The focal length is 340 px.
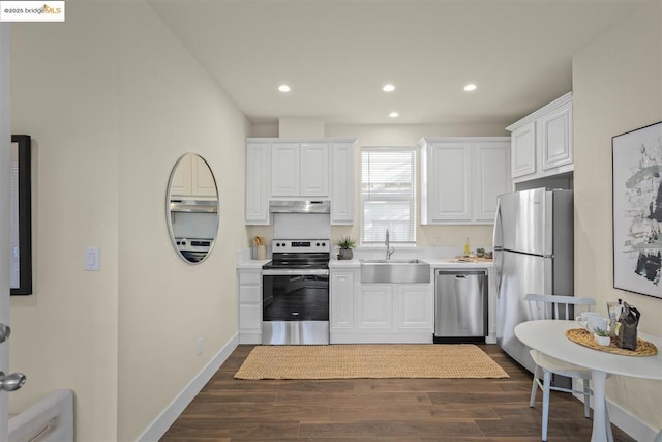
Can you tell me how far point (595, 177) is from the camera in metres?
2.55

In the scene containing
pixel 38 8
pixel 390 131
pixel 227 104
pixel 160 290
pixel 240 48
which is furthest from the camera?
pixel 390 131

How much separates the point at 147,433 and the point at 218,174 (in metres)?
2.15

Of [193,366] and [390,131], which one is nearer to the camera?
[193,366]

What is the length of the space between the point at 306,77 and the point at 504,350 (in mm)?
3316

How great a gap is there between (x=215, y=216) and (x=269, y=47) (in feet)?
4.98

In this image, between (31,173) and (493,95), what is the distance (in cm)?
389

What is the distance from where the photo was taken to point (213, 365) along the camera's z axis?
312 cm

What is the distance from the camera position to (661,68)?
6.63 ft

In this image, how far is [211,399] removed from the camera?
8.80 feet

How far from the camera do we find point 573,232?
278cm

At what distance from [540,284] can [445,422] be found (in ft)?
4.49

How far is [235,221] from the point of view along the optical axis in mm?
3861

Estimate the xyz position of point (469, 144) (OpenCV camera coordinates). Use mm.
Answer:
(1735, -962, 4273)

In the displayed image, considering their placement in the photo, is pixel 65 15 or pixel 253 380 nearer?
pixel 65 15

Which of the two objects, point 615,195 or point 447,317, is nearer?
point 615,195

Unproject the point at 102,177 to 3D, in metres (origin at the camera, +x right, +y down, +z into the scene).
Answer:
(-1.19, -0.23, 1.78)

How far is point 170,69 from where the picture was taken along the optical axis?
234 centimetres

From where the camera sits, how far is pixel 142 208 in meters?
2.01

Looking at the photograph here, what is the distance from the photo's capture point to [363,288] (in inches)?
154

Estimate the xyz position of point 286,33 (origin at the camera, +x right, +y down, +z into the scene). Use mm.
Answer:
(-318, -1325, 2406)

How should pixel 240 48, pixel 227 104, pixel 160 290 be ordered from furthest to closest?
1. pixel 227 104
2. pixel 240 48
3. pixel 160 290

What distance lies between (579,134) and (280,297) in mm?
3202
